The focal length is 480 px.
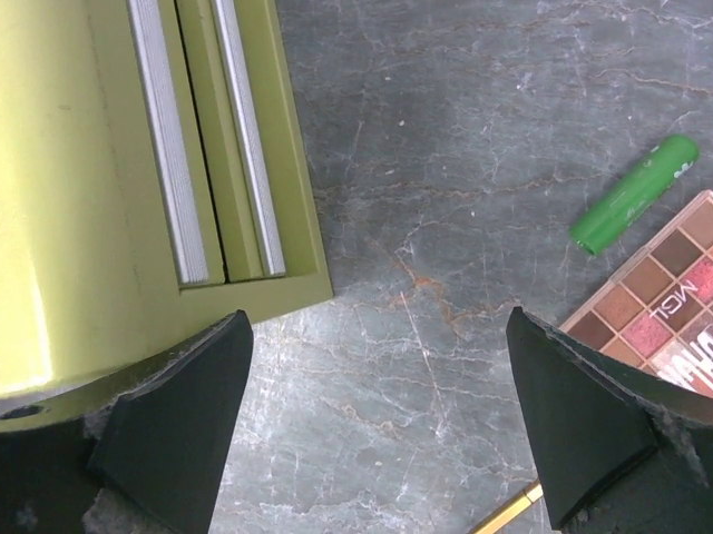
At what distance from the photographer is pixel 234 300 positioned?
16.1 centimetres

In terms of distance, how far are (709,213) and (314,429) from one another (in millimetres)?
236

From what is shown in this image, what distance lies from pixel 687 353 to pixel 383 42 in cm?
22.5

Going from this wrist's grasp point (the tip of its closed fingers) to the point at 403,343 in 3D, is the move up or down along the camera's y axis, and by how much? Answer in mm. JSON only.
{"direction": "down", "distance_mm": 25}

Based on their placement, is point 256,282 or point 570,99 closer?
point 256,282

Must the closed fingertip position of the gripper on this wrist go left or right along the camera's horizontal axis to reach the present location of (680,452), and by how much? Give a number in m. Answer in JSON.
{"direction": "right", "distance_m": 0.036}

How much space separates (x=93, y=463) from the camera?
0.071 metres

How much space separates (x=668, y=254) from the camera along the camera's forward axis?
0.749 feet

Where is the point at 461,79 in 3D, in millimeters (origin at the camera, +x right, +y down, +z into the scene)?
(57, -100, 254)

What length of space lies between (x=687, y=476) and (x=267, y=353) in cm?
24.3

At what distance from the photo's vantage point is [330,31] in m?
0.270

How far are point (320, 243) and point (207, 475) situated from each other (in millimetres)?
165

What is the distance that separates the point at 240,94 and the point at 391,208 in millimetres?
100

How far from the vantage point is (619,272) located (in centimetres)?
23.4

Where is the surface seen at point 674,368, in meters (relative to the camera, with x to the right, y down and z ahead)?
(0.158, 0.050, 0.228)

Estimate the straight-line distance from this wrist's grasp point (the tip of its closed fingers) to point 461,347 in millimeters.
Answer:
122

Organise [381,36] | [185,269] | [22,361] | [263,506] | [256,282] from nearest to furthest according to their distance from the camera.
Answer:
1. [22,361]
2. [185,269]
3. [256,282]
4. [381,36]
5. [263,506]

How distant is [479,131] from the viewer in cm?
25.3

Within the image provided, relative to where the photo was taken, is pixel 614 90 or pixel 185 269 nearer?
pixel 185 269

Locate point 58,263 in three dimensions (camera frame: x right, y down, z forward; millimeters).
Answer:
(-60, -1, 99)

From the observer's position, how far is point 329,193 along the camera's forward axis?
10.71 inches

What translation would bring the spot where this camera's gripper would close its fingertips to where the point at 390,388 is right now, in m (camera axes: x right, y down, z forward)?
(0.012, 0.051, 0.118)

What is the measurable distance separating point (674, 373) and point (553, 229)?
3.63 inches

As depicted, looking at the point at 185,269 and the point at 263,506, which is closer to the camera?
the point at 185,269

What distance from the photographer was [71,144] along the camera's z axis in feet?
0.343

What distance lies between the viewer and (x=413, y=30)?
26.0cm

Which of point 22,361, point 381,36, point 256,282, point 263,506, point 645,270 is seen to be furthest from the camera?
point 263,506
